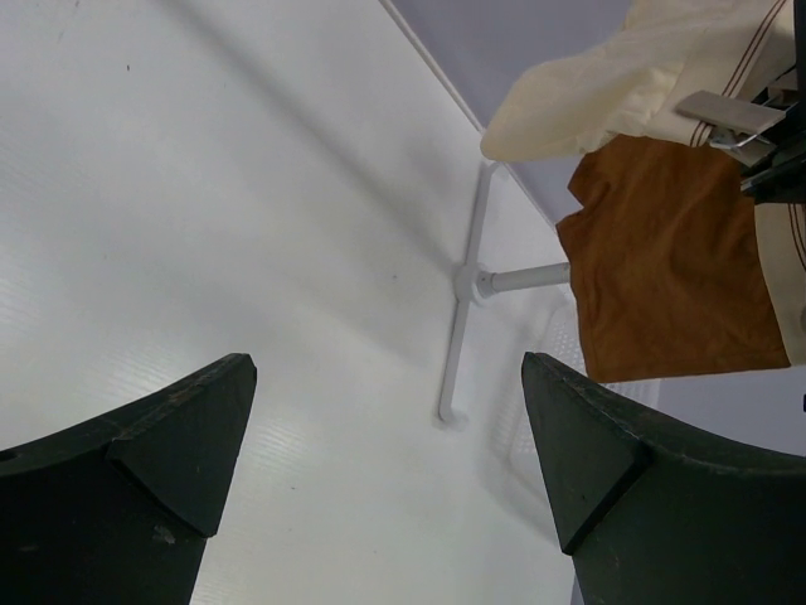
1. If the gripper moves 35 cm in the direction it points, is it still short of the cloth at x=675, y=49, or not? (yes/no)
No
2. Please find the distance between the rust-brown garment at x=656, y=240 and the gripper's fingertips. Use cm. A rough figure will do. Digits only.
30
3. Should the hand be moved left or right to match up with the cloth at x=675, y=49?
right
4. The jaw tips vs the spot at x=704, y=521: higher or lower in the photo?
Higher
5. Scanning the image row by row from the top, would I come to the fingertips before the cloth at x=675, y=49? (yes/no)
No
